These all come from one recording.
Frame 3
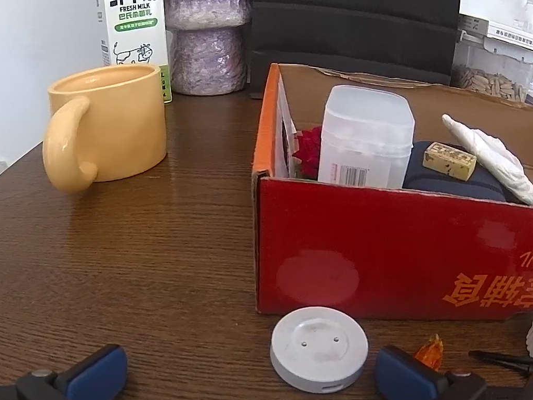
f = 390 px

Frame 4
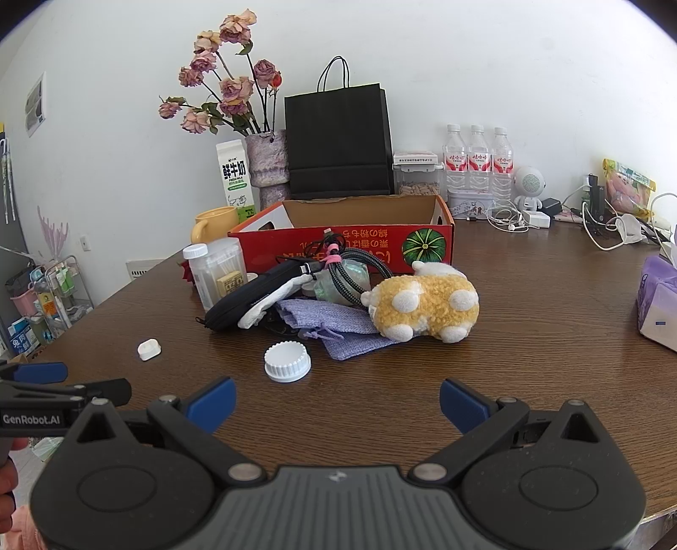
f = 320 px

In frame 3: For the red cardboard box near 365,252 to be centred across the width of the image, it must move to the left.
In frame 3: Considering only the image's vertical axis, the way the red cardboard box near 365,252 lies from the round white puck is up.
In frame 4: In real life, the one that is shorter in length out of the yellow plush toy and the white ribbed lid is the white ribbed lid.
